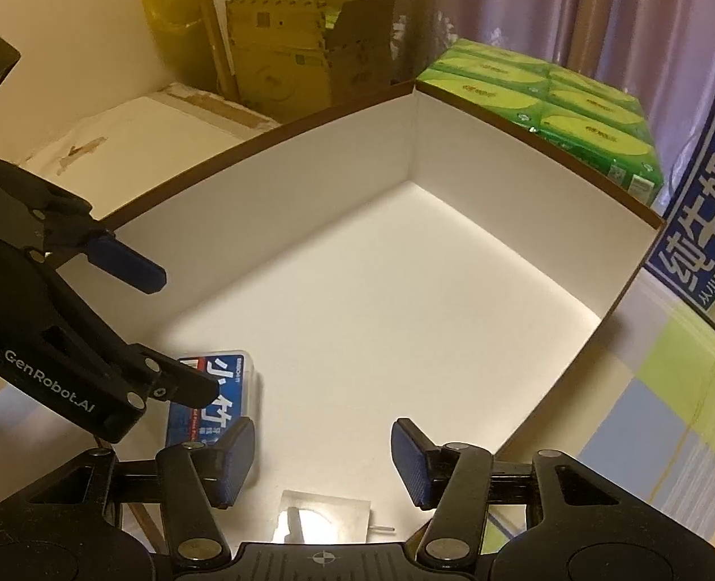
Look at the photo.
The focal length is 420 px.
Roughly how much farther back than point (454, 261) is point (173, 122), in mm? Roughly is fine. Answer: 764 millimeters
Let me know the depth of point (111, 137). I need it in mm. Roughly is fine. Answer: 1116 millimeters
How far does the camera sit from point (239, 229), in mm? Roughly is fine. Answer: 319 millimeters
depth from camera for point (47, 30)
I need it in mm. Roughly is fine. Answer: 881 millimeters
Figure out whether point (565, 212) or point (250, 485) is nearer the camera. Answer: Point (250, 485)
